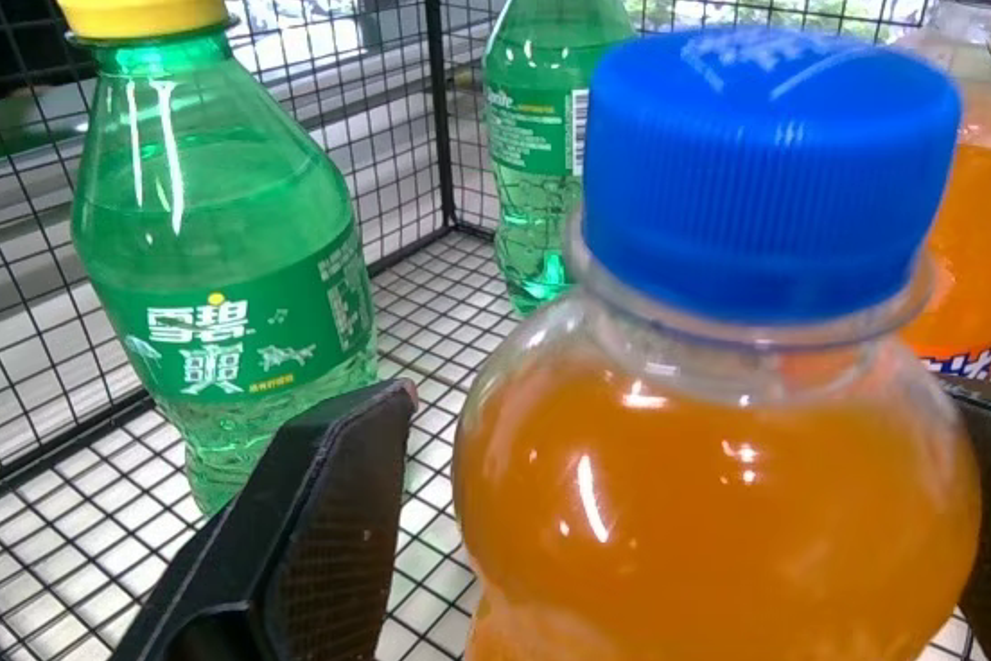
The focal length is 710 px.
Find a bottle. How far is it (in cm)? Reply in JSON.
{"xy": [216, 236], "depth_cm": 14.9}
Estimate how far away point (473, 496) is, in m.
0.08
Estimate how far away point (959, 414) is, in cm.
7.8
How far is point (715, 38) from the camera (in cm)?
6.6
